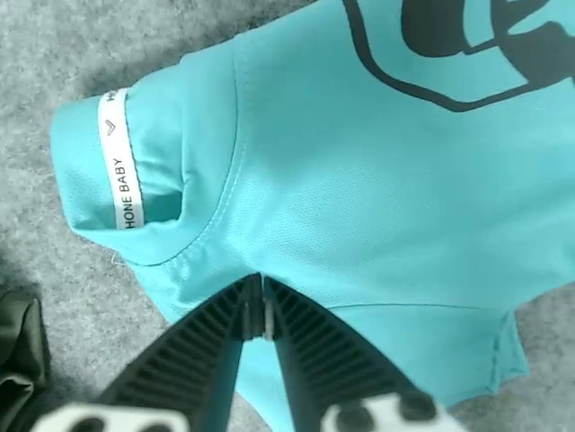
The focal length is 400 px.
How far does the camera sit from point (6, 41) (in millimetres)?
159

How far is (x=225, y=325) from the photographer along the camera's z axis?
0.107 meters

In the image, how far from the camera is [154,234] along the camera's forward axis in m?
0.148

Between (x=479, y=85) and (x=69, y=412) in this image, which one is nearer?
(x=69, y=412)

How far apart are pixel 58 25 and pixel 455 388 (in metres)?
0.236

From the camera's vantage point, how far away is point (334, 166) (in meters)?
0.161

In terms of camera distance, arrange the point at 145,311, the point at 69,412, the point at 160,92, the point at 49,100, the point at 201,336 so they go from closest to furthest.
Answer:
1. the point at 69,412
2. the point at 201,336
3. the point at 160,92
4. the point at 49,100
5. the point at 145,311

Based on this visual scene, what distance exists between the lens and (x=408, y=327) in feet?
0.613

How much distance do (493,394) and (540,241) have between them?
85 millimetres

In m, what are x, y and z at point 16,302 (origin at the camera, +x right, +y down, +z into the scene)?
(-0.123, 0.039, 0.185)

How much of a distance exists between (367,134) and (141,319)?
137mm

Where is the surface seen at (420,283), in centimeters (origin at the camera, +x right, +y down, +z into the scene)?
(5.9, 2.9, 18.1)

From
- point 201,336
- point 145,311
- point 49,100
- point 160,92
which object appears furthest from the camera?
point 145,311

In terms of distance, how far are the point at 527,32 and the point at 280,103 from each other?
0.097 m

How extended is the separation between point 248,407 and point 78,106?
0.164 m

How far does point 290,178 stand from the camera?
0.526ft

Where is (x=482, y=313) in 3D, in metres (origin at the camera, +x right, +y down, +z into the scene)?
(0.089, 0.044, 0.185)

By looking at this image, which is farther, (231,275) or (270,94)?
(231,275)

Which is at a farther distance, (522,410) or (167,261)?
(522,410)

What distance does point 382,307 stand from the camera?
18.3 cm

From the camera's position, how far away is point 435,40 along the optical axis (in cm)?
15.2

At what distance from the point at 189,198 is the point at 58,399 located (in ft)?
0.483

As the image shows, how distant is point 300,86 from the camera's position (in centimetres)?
15.1
